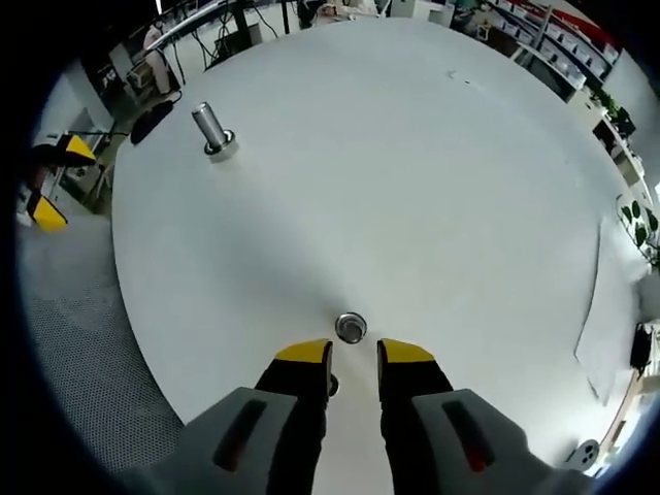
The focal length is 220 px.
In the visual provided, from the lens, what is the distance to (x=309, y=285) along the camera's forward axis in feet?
0.492

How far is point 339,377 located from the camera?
0.420 feet

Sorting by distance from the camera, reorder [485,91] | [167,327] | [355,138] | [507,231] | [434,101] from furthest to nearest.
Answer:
[485,91]
[434,101]
[355,138]
[507,231]
[167,327]

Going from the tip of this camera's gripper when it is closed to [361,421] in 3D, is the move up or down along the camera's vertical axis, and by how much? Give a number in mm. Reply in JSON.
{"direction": "down", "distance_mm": 68}

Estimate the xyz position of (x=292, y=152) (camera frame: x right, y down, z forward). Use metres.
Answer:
(-0.051, -0.090, 0.192)

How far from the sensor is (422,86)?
9.46 inches

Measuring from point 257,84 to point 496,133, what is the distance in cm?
35.7

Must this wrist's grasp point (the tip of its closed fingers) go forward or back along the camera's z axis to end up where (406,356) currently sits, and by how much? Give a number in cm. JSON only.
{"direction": "back", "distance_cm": 4.2}

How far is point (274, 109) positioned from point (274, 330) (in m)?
0.243

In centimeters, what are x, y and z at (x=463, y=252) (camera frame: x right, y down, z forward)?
(9.4, 0.5, 15.7)

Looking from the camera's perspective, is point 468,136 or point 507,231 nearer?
point 507,231

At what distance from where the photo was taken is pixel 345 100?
0.222 meters

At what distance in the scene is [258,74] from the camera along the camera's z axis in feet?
0.872

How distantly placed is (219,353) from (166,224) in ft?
0.470

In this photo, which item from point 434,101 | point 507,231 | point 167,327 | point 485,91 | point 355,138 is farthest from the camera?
point 485,91

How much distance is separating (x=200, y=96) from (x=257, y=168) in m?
0.279

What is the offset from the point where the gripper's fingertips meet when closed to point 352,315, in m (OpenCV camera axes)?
(-0.007, -0.009, 0.015)

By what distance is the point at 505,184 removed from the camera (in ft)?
0.594

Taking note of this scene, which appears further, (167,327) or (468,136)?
(468,136)

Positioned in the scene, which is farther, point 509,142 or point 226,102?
point 226,102

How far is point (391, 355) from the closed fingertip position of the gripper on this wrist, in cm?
4.1

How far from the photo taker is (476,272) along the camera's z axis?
0.151 meters

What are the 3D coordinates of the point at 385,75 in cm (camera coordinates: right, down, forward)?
(5.9, -25.3, 24.8)

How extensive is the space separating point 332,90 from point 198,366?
0.334m

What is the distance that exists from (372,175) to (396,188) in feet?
0.076

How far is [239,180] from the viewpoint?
0.183 meters

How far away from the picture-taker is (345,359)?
5.23 inches
